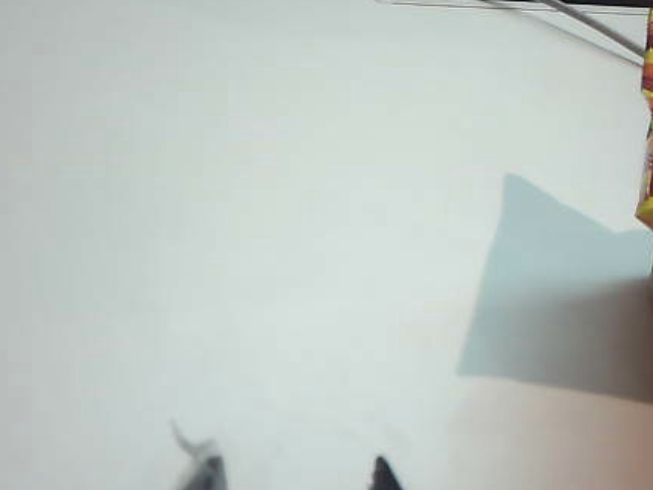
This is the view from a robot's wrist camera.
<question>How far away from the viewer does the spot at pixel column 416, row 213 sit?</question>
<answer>About 0.345 m.</answer>
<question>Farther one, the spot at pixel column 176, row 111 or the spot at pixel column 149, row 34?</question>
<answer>The spot at pixel column 149, row 34 is more distant.</answer>
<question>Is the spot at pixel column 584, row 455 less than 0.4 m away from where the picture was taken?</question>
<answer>yes</answer>
